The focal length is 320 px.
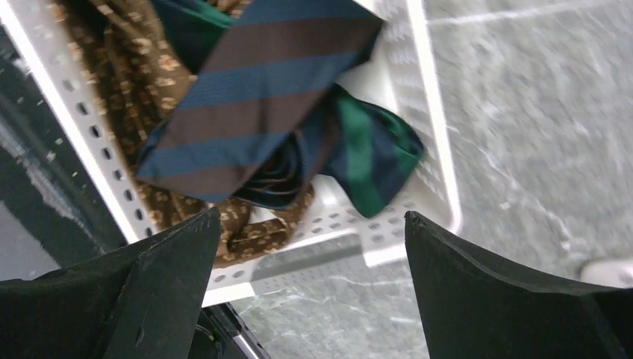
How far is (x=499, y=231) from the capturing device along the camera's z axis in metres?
0.29

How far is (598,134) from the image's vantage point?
264mm

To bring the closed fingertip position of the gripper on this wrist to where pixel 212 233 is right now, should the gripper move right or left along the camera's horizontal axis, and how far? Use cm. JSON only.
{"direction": "left", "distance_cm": 4.2}

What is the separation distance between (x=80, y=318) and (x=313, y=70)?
0.16 m

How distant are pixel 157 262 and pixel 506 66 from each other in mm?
270

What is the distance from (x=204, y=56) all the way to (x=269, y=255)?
0.495 ft

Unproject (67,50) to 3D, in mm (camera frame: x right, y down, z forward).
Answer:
(-149, -75, 188)

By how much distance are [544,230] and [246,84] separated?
0.29 metres

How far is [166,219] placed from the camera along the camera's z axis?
235mm

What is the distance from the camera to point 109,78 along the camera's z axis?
214mm

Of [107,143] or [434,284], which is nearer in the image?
[434,284]

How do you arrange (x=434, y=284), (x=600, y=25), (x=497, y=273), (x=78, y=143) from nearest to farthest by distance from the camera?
(x=497, y=273)
(x=434, y=284)
(x=78, y=143)
(x=600, y=25)

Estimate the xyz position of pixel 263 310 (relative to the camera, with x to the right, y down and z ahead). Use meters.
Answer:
(-0.061, 0.136, 0.331)

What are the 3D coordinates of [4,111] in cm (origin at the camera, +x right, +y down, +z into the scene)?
(-26.6, -5.5, 26.9)

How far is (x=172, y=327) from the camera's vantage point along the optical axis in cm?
10.3

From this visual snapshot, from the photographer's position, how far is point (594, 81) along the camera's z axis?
9.86 inches

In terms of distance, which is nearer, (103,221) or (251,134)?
(251,134)

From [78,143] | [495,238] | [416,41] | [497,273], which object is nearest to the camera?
[497,273]

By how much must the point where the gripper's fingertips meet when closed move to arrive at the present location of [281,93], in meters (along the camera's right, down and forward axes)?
(-0.018, -0.069, 0.042)

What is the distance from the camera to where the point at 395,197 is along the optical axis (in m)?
0.25

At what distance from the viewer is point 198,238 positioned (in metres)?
0.12

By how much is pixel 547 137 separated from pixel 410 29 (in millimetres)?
173

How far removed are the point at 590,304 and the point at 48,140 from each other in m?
0.36

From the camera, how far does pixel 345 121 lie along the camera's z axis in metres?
0.23

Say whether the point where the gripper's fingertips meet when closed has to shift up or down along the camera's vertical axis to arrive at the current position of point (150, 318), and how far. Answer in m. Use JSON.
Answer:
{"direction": "down", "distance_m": 0.021}

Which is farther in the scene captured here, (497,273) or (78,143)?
(78,143)

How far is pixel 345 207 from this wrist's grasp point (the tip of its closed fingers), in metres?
0.14
